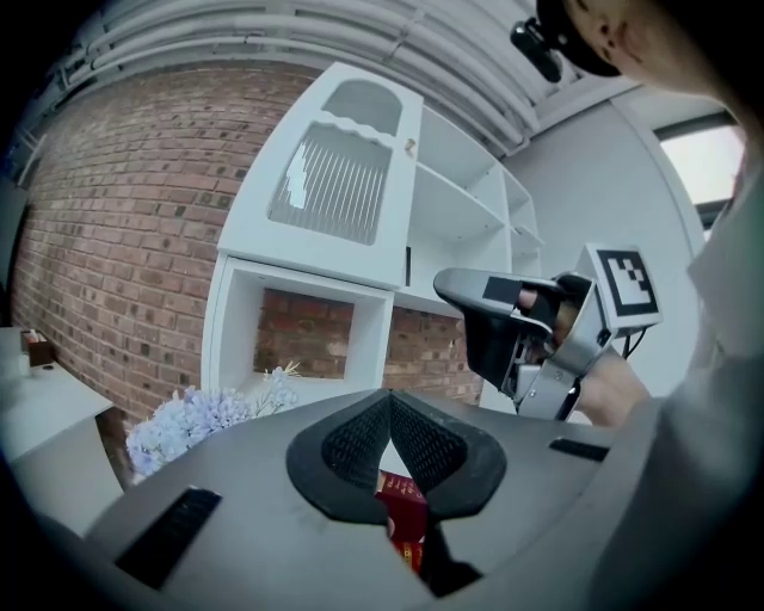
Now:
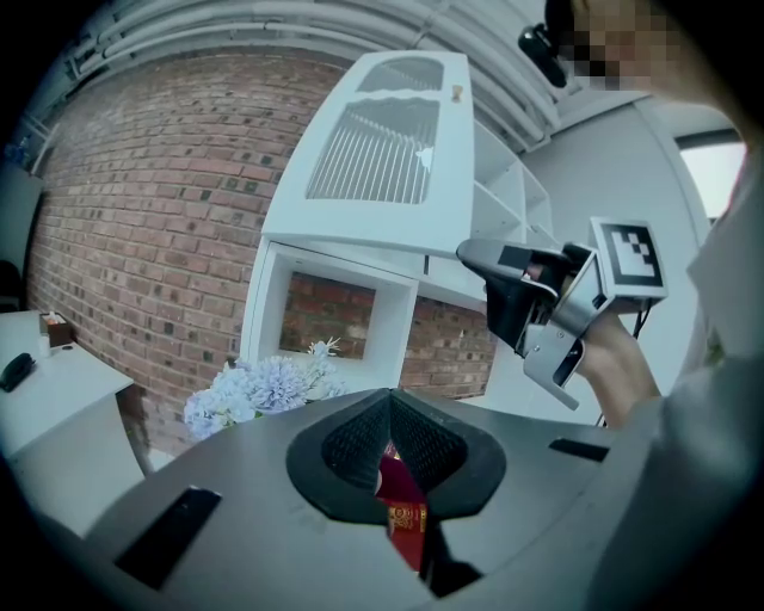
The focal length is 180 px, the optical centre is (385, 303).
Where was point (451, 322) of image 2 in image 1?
[439, 333]
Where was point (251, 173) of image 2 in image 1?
[225, 187]
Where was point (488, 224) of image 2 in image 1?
[471, 229]
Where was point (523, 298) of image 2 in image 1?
moved
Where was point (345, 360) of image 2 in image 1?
[323, 381]
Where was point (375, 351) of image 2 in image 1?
[354, 369]
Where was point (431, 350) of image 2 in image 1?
[419, 363]
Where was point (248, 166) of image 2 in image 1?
[223, 180]
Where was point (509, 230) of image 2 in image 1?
[492, 233]
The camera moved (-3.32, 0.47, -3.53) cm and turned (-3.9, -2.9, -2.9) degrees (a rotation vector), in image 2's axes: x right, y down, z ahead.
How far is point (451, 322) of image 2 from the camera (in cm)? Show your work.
Match in image 1: (439, 333)
Lens distortion: small
Corrected for the turn = (439, 333) rotated by (3.9, 2.9, 2.9) degrees = (447, 324)
Shift in x = 447 - 451 = -4 px, too small to triangulate
Depth by eye ≈ 77.0 cm
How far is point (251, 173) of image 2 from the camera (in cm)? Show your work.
Match in image 1: (225, 187)
Lens distortion: too large to triangulate
Depth by eye ≈ 44.9 cm
